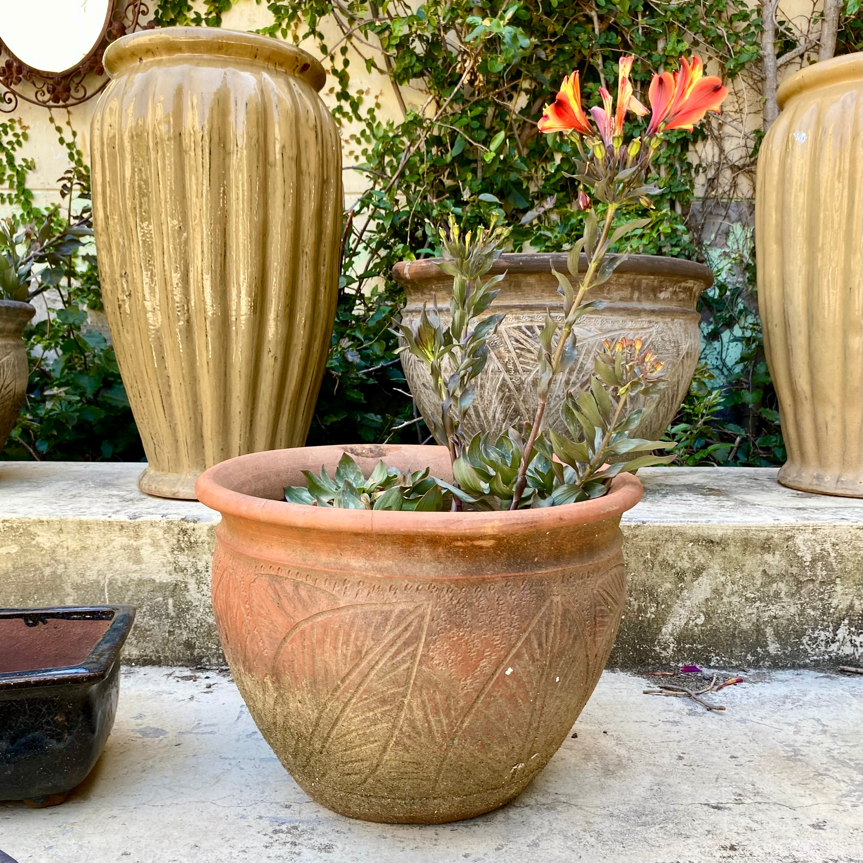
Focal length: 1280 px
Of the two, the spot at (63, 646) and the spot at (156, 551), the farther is the spot at (156, 551).
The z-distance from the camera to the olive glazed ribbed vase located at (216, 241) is 1.48 meters.
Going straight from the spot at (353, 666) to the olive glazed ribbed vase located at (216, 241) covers 0.65 meters.
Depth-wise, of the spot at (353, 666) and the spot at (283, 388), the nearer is the spot at (353, 666).
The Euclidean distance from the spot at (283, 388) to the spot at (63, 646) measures 0.46 meters.
